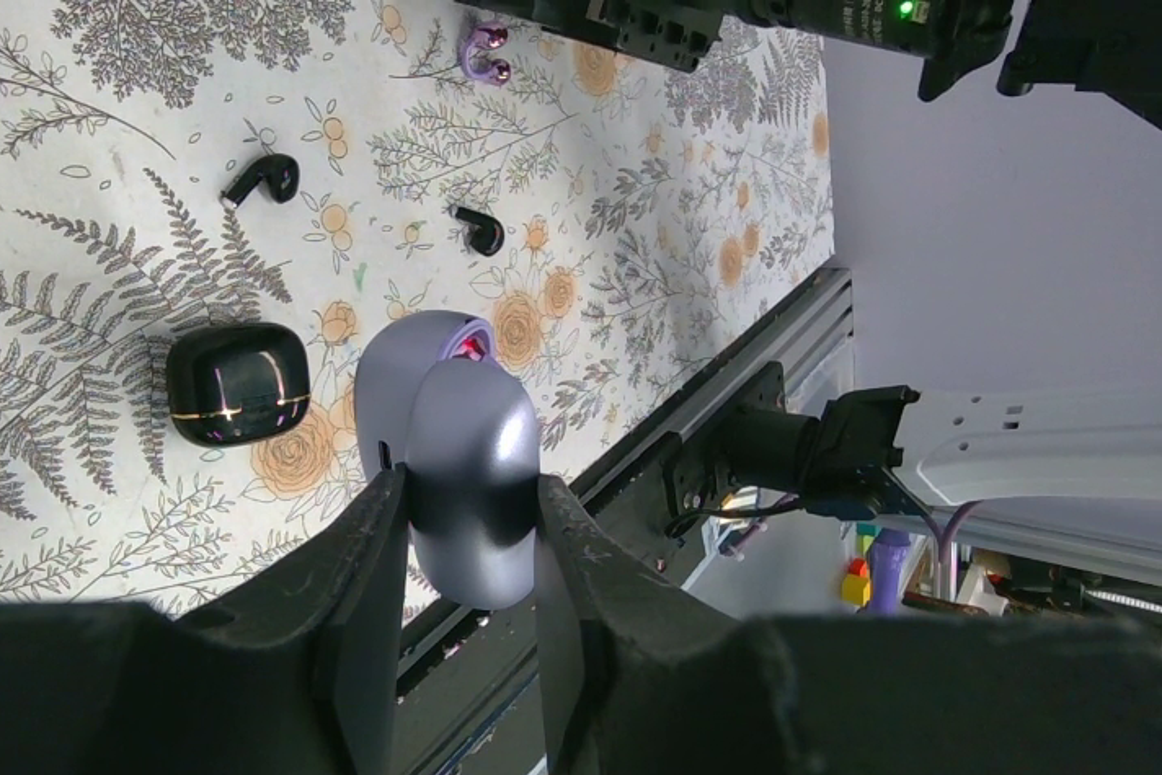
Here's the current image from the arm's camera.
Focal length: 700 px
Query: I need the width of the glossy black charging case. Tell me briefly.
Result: The span of the glossy black charging case from edge to edge is 2.0 inches.
